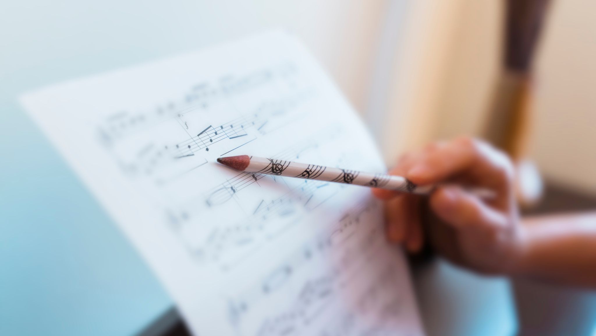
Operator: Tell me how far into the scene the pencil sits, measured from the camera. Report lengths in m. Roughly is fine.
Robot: Approx. 0.26 m.
